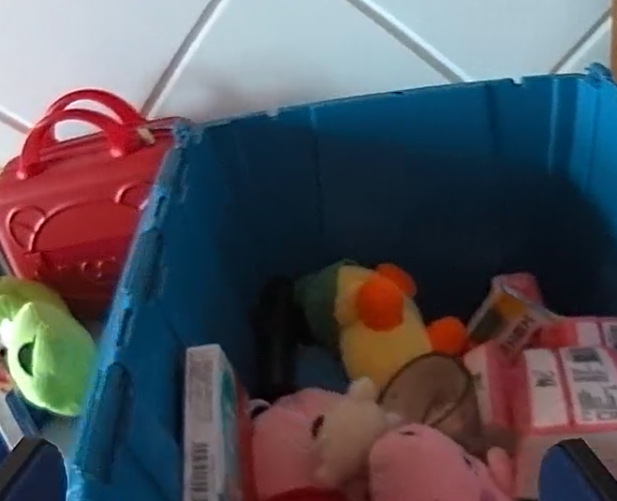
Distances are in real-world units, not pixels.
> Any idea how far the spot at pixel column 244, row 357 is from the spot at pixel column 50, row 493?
About 388 mm apart.
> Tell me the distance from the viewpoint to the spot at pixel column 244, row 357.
Its depth is about 484 mm.
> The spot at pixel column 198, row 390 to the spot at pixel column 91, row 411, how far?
80 mm or so.
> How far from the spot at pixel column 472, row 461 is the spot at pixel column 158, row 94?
About 648 mm, straight-line.
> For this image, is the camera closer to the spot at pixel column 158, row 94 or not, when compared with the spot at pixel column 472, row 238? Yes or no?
No.
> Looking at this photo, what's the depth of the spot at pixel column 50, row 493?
That's 98 mm.
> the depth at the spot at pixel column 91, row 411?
Close to 240 mm.
